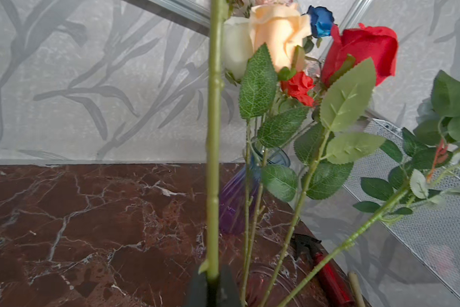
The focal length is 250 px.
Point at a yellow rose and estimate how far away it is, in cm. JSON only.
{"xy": [280, 28], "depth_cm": 18.6}
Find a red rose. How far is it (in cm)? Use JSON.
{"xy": [371, 42], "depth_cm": 18.4}
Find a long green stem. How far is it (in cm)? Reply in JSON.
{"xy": [315, 163], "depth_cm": 22.4}
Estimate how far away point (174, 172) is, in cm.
70.2
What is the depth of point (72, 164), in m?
0.56
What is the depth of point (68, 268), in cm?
39.8
